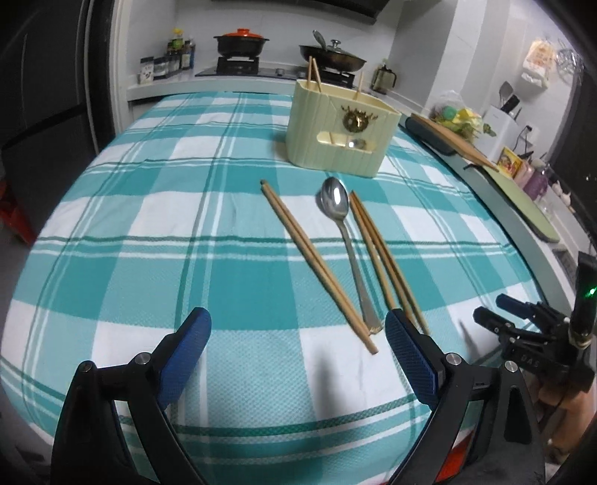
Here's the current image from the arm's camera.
From the camera's viewpoint, the farther of the spot at pixel <369, 241> and the spot at pixel <191, 238> is the spot at pixel <369, 241>.
The spot at pixel <412, 93> appears at a camera distance of eighty-seven centimetres.
From the lens, the spot at pixel <169, 355> is about seven centimetres away.
The image puts the spot at pixel <168, 124> at a depth of forty-one centimetres.
The camera sees the spot at pixel <413, 193> at a depth of thirty-seven centimetres.
